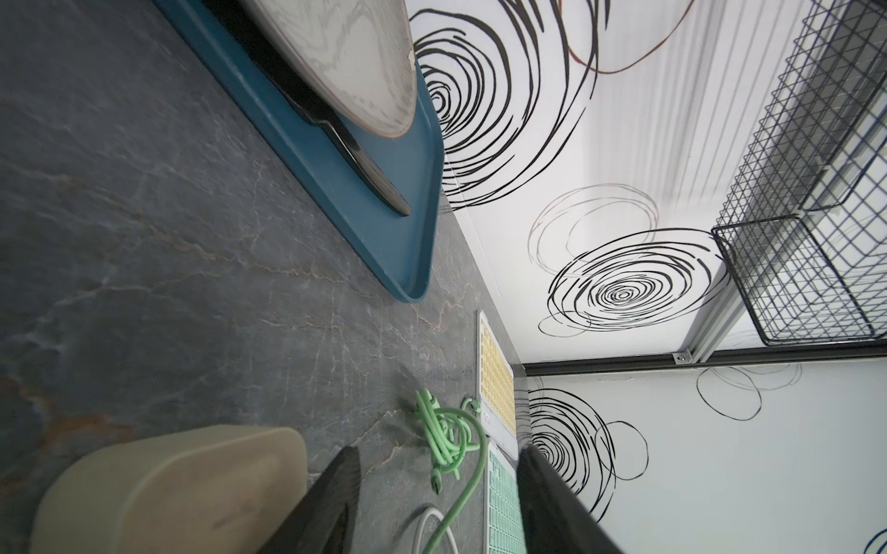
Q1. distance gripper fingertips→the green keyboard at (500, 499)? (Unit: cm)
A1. roughly 37.6 centimeters

